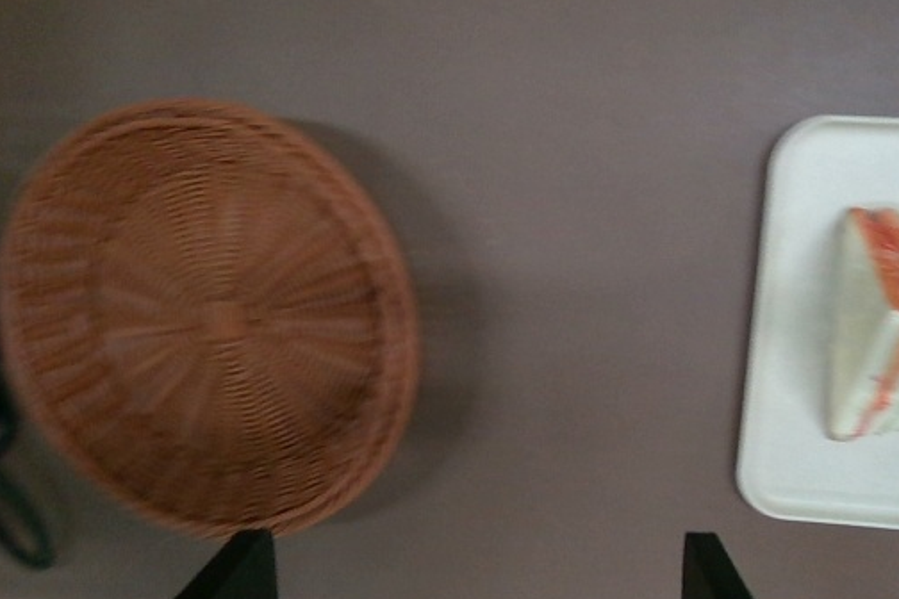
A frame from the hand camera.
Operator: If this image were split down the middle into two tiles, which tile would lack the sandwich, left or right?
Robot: Left
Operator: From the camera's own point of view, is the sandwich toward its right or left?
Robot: Right
